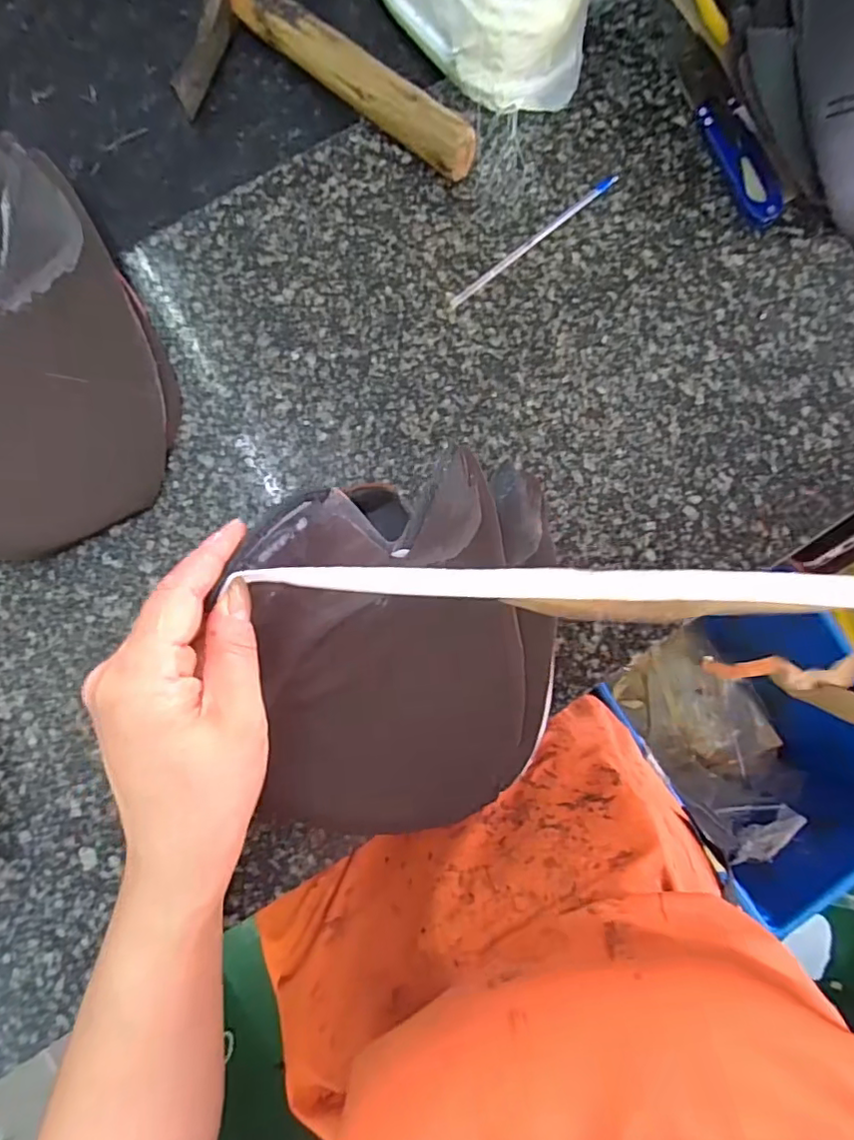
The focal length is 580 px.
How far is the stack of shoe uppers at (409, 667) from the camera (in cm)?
29.2
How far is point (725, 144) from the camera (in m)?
0.34
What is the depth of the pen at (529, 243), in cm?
33.7
